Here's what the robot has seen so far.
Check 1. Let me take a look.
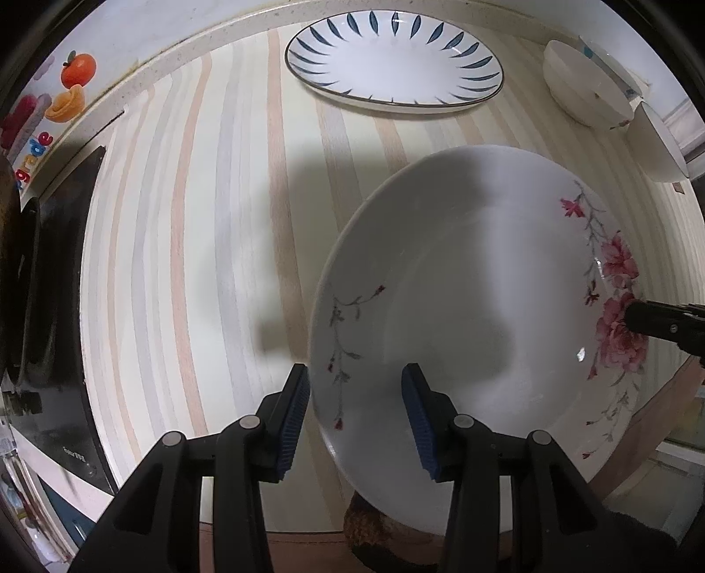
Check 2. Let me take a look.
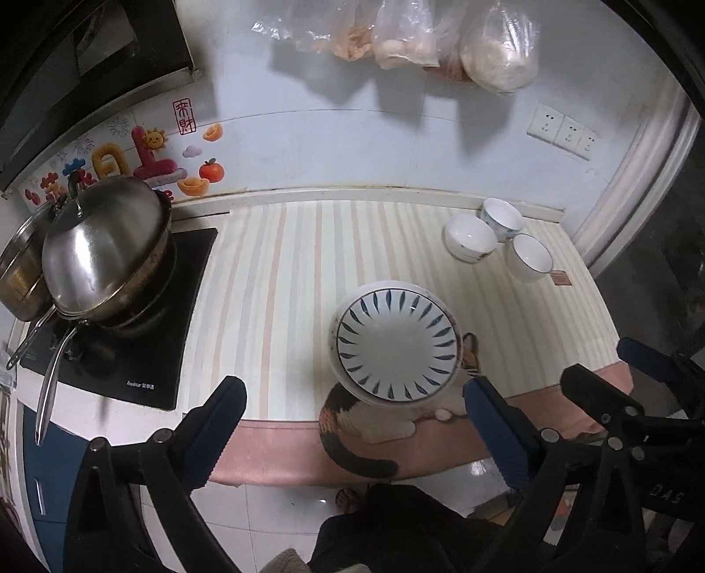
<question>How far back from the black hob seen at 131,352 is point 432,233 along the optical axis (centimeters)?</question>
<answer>20.9</answer>
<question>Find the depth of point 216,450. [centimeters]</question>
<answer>7.7</answer>
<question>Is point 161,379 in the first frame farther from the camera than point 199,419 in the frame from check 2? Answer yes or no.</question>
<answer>Yes.</answer>
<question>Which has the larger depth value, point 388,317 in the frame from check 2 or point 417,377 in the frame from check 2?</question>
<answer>point 388,317 in the frame from check 2</answer>
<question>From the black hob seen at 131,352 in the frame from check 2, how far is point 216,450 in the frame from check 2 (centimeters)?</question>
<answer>45.2</answer>
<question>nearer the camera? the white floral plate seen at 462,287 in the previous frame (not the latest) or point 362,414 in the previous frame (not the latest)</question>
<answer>point 362,414 in the previous frame (not the latest)</answer>
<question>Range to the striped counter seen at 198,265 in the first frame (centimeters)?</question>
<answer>15.1</answer>
